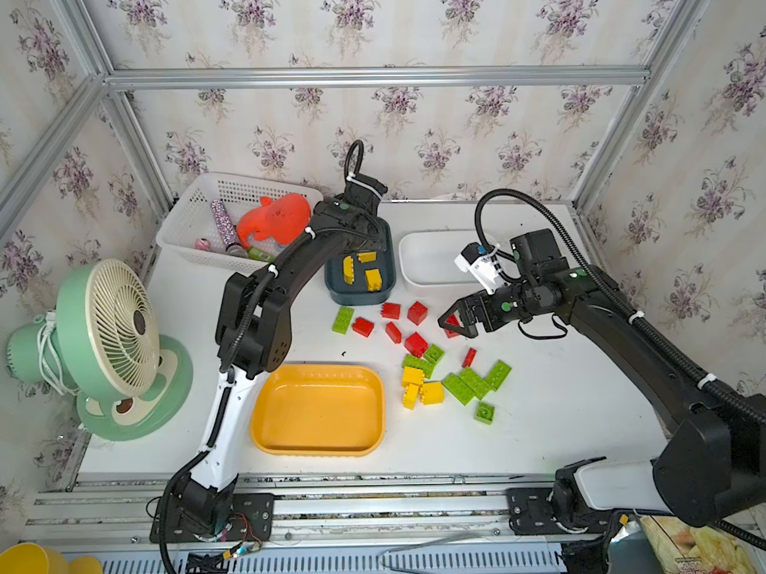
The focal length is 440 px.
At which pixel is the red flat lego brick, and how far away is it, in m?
(391, 330), 0.962 m
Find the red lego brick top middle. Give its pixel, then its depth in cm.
(417, 312), 97.7 cm
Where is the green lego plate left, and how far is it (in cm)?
(341, 324), 99.5 cm
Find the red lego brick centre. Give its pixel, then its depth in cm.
(415, 345), 93.8 cm
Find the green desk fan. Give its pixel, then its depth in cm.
(103, 345), 64.3 cm
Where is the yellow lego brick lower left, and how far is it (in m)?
(411, 384), 0.859 m
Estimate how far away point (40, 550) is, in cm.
57.4
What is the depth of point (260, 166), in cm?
120.8
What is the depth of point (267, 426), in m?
0.839
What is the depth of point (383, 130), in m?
1.145
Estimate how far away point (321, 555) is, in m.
0.710
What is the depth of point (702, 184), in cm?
87.6
